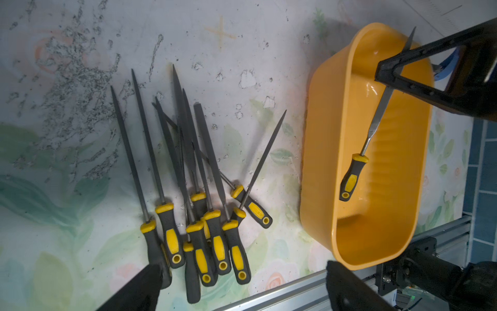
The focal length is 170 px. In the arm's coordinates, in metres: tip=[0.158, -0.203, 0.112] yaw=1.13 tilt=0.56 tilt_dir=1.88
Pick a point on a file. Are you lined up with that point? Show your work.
File: pixel (377, 121)
Going straight down, the gripper lands at: (207, 208)
Offset right in the picture ≈ 0.187 m
Offset up in the picture ≈ 0.084 m
Picture right, in the arm's axes = (cos(yaw), sin(yaw)) = (cos(1.13), sin(1.13)) = (0.427, 0.904)
Picture up, in the arm's axes = (-sin(yaw), cos(yaw)) = (-0.904, 0.427)
Move = offset right × picture right + offset up × picture up = 0.187 × (0.427, 0.904) + 0.084 × (-0.904, 0.427) = (0.004, 0.205) m
Target = tip + move = (0.158, -0.203) + (0.004, 0.205) = (0.162, 0.002) m
Distance to move = √(0.004² + 0.205²) = 0.205 m
Lined up (within 0.02 m)? 0.205 ≥ 0.02, so no
